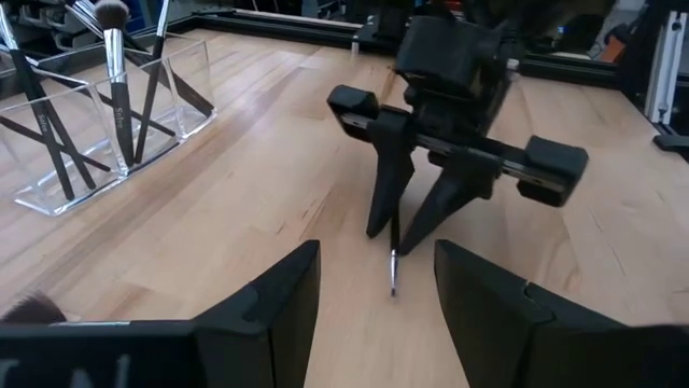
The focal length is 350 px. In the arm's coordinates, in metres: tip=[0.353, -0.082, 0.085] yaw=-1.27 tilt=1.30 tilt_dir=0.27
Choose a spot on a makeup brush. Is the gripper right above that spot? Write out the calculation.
Makeup brush: at (111, 17)
Where the gripper would land: below the picture
Offset right in the picture ≈ -0.208 m
Offset up in the picture ≈ 0.238 m
Picture right, in the arm's axes = (cos(yaw), sin(yaw)) = (cos(-1.27), sin(-1.27)) = (0.296, -0.955)
Picture up, in the arm's axes = (-sin(yaw), cos(yaw)) = (0.955, 0.296)
Move = offset right · picture right + offset up · picture up = -0.208 · (0.296, -0.955) + 0.238 · (0.955, 0.296) = (0.166, 0.269) m
Target = tip + move = (0.353, -0.082) + (0.166, 0.269) = (0.519, 0.187) m
Distance to move = √(0.166² + 0.269²) = 0.316 m
Lined up (within 0.02 m)? 0.316 ≥ 0.02, so no
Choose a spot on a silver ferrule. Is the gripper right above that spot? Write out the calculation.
Silver ferrule: at (113, 41)
Where the gripper would land: below the picture
Offset right in the picture ≈ -0.204 m
Offset up in the picture ≈ 0.228 m
Picture right, in the arm's axes = (cos(yaw), sin(yaw)) = (cos(-1.27), sin(-1.27)) = (0.296, -0.955)
Picture up, in the arm's axes = (-sin(yaw), cos(yaw)) = (0.955, 0.296)
Move = offset right · picture right + offset up · picture up = -0.204 · (0.296, -0.955) + 0.228 · (0.955, 0.296) = (0.157, 0.262) m
Target = tip + move = (0.353, -0.082) + (0.157, 0.262) = (0.510, 0.180) m
Distance to move = √(0.157² + 0.262²) = 0.305 m
Lined up (within 0.02 m)? 0.305 ≥ 0.02, so no
